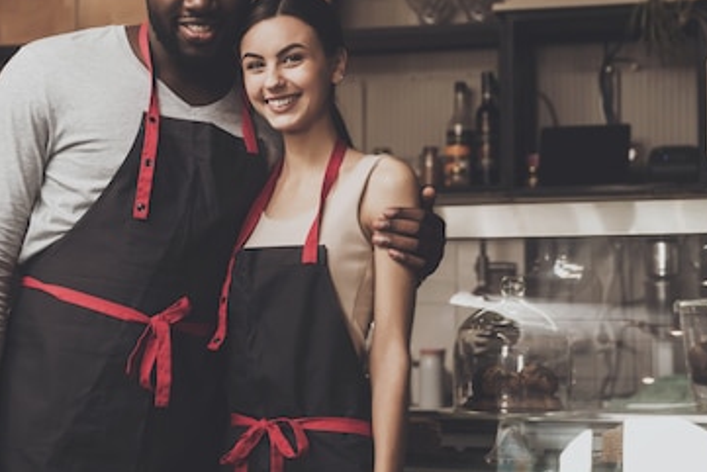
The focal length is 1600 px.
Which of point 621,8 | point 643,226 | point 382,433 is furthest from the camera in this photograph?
point 621,8

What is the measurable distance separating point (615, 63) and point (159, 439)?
3370 millimetres

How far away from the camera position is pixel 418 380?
506 centimetres

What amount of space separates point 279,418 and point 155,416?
18 cm

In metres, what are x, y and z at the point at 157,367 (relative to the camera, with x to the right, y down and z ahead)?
(-0.28, 0.19, 2.25)

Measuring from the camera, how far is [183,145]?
7.63ft

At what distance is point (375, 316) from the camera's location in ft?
7.34

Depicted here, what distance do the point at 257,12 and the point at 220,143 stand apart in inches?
8.3

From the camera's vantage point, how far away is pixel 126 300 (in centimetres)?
226

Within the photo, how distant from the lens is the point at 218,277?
91.3 inches

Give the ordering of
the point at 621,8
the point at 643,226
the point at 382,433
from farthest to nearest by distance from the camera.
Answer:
the point at 621,8, the point at 643,226, the point at 382,433

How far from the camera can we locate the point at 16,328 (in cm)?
229

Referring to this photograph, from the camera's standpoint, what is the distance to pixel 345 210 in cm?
225

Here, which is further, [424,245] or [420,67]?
[420,67]

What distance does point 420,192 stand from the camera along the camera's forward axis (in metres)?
2.29

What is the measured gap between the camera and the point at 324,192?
2274mm

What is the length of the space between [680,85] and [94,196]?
133 inches

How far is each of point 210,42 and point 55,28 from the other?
3262mm

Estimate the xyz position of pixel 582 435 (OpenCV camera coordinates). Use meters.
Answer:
(0.38, 0.33, 2.65)

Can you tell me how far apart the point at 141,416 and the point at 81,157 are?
381mm

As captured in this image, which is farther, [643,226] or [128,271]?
[643,226]

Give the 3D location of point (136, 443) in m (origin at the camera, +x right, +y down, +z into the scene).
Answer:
(-0.31, 0.30, 2.27)

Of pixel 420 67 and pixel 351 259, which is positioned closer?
pixel 351 259
